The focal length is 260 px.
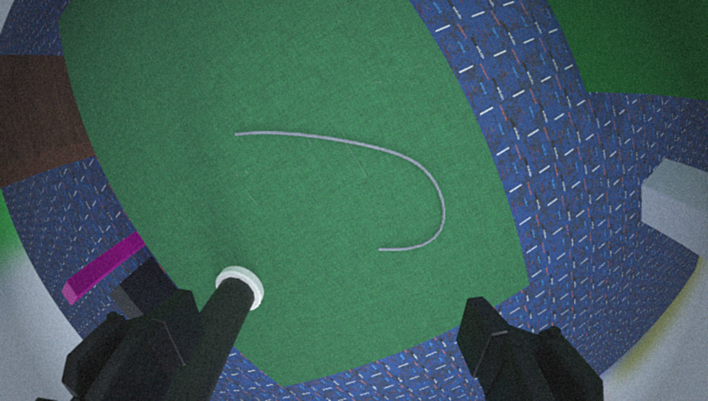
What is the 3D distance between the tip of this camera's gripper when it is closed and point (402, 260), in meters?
0.34

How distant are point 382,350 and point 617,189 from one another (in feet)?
6.40

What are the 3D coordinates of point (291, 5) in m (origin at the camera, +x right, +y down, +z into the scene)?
(-0.088, -0.275, 0.293)

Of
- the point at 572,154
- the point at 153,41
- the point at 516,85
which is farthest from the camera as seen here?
the point at 572,154

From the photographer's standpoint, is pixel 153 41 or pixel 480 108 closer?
pixel 153 41

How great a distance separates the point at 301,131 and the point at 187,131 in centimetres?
19.1

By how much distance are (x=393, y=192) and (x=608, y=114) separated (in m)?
1.75

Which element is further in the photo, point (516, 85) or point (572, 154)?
point (572, 154)

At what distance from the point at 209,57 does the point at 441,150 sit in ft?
1.23

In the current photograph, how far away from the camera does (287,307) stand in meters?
0.45

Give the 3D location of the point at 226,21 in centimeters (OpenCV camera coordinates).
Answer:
(-19.0, -26.7, 29.6)

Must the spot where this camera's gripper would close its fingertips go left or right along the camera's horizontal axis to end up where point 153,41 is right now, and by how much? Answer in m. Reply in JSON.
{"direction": "left", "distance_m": 0.331}

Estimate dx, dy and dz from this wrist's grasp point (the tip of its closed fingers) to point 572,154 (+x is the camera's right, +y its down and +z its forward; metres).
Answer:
(1.256, -0.304, 1.036)

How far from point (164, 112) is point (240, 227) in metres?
0.23

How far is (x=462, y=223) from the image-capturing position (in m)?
0.39

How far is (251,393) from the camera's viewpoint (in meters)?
1.78

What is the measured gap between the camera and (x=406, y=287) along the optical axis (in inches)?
16.94

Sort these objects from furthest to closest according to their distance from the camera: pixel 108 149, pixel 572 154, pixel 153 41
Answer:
pixel 572 154 → pixel 108 149 → pixel 153 41

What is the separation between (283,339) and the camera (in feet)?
1.56

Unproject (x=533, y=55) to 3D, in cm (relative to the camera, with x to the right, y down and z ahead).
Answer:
(91.1, -73.3, 96.9)

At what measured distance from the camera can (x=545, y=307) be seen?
1459mm

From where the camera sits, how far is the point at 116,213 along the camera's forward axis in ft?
4.11

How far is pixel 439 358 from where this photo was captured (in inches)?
62.15

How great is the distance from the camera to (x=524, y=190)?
1190 millimetres

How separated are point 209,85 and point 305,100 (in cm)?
15.5

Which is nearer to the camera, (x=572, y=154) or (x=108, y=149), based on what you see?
(x=108, y=149)

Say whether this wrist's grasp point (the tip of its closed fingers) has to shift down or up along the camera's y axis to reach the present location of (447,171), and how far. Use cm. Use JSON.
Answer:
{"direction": "up", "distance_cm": 8.7}
